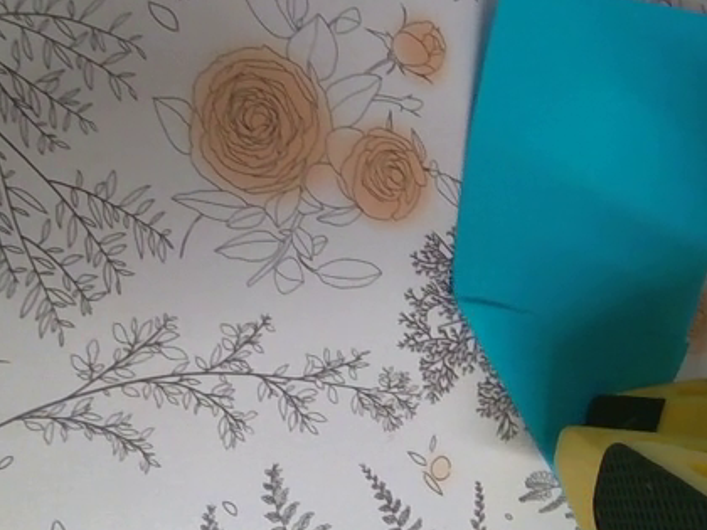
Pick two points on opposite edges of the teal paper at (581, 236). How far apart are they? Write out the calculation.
True size ≈ 14.8 cm
Edges: (531, 431), (643, 3)
Size in the image = √((643 - 531)² + (431 - 3)²) = 442 px
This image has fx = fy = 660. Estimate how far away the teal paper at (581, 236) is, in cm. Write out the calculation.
Depth = focal length · true size / size in the image = 660 · 14.8 / 442 = 22.1 cm
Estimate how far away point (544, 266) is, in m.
0.21
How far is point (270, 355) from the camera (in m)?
0.17
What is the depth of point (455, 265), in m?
0.20
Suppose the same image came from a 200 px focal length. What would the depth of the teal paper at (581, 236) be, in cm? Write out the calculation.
Depth = focal length · true size / size in the image = 200 · 14.8 / 442 = 6.7 cm
